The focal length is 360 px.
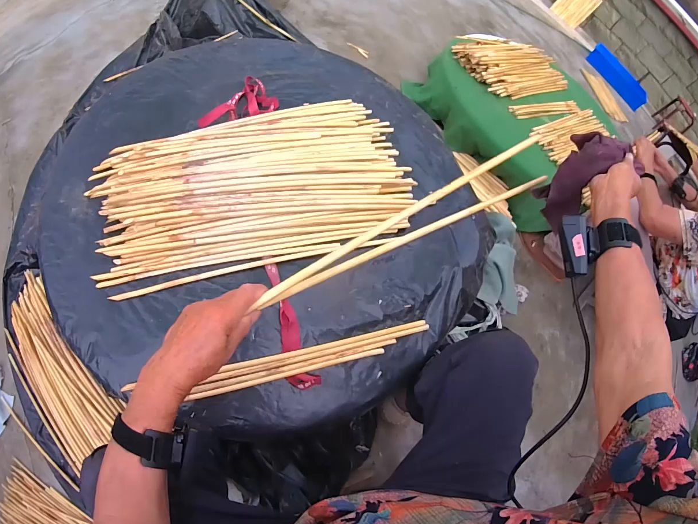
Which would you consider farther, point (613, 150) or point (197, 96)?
point (197, 96)

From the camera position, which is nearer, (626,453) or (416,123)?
(626,453)

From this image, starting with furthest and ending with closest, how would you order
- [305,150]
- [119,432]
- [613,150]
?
[305,150]
[613,150]
[119,432]

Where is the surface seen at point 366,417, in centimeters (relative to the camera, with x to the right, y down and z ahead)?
(3.7, 35.5, 76.2)

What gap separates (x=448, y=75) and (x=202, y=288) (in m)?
0.995

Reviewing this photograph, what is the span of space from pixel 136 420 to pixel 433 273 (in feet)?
1.752

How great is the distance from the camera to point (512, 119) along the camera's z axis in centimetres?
98.5

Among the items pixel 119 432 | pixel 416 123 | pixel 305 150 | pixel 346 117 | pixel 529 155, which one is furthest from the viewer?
pixel 529 155

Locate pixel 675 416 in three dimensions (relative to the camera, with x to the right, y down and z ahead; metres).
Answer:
(0.238, 0.111, 0.157)

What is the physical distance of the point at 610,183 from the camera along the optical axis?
344mm

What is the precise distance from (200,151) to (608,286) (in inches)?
25.72

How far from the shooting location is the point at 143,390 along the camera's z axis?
274 millimetres

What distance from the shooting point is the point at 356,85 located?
2.595 ft

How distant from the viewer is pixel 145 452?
0.802ft

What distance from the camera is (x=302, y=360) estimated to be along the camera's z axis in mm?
543

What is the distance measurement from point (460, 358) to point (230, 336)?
0.323m

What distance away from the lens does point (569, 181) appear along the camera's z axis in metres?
0.404

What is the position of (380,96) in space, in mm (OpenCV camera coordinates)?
(72, -401, 794)

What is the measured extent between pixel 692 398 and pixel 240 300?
6.790 feet

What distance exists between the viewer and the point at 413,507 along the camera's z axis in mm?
276

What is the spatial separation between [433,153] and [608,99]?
2158 millimetres

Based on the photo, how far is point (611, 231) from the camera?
311 mm

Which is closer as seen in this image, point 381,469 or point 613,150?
point 613,150
